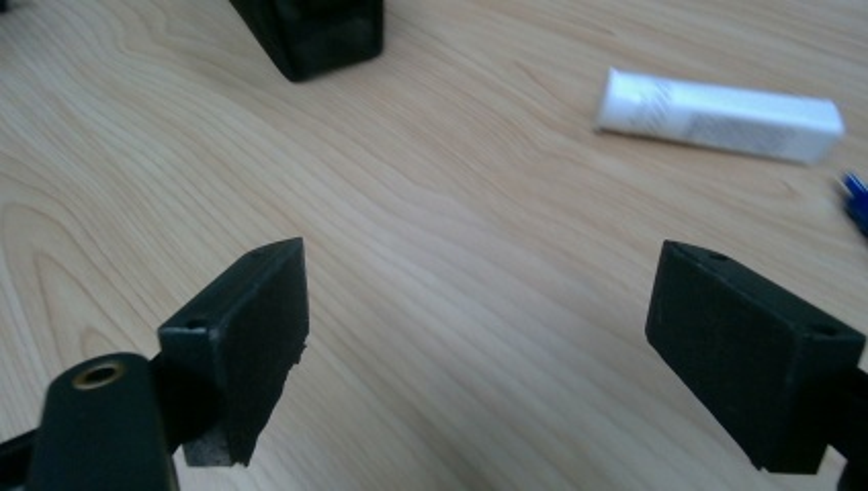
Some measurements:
A mislabeled point sits on the white stick-shaped packet at (717, 113) although it was supposed to mark the pouch. Is the mistake an offset to the left or right?

right

If you crop this photo from the top edge downward, is the white stick-shaped packet at (717, 113) the last of the two to be cut away, compared with the pouch?

yes

Is pulling the pouch to the right in the photo a way to move it away from the white stick-shaped packet at (717, 113)?

no

